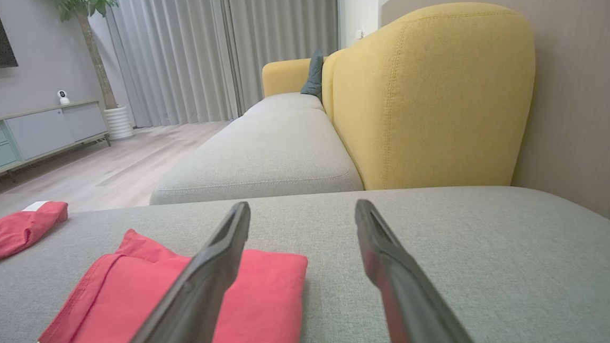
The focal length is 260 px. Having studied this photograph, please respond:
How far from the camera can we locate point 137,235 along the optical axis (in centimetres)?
27.4

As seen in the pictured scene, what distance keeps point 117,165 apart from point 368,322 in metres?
2.47

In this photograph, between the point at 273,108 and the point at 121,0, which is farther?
the point at 121,0

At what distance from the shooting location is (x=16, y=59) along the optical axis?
2199mm

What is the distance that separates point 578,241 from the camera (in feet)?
0.95

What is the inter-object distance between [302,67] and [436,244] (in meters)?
2.64

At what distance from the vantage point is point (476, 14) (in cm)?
48.5

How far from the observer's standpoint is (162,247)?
0.872 ft

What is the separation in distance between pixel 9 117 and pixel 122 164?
0.82m

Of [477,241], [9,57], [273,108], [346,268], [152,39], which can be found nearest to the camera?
[346,268]

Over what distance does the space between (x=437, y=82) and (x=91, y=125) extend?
321.0 centimetres

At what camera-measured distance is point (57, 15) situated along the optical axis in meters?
2.66

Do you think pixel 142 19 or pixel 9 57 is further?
pixel 142 19

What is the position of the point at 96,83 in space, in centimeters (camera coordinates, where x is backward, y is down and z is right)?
(-311.8, -107.2, -254.7)

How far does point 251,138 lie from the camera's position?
0.91m

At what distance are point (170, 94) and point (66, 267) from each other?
155.41 inches

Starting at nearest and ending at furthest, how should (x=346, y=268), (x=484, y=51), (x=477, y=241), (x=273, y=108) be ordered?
(x=346, y=268)
(x=477, y=241)
(x=484, y=51)
(x=273, y=108)

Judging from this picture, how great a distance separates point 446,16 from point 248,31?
137.91 inches

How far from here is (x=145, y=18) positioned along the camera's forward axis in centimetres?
337.8

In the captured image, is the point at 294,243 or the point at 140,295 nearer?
the point at 140,295

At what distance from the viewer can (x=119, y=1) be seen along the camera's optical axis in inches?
130.13

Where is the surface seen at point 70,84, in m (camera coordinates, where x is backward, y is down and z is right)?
(-2.754, -0.947, -2.557)

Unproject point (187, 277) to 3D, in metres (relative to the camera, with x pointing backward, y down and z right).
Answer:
(-0.071, 0.030, -0.033)
